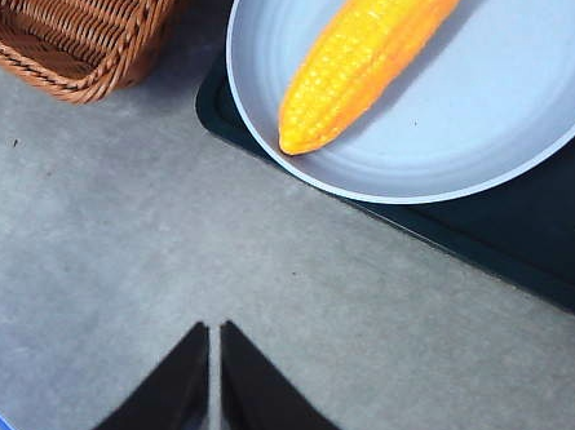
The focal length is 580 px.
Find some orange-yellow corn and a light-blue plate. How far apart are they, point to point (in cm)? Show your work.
Orange-yellow corn: at (381, 27), depth ≈ 27.9 cm
Light-blue plate: at (512, 98), depth ≈ 28.7 cm
Difference in the image plane ≈ 7.4 cm
Depth difference = 28.7 - 27.9 = 0.8 cm
Distance = √(difference in the image plane² + depth difference²) = √(7.4² + 0.8²) = 7.4 cm
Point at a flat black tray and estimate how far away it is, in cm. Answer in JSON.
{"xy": [564, 240], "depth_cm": 26.6}
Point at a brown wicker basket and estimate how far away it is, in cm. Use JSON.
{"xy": [87, 7], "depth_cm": 41.1}
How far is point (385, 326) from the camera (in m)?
0.289
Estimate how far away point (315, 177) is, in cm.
29.8
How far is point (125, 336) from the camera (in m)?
0.343
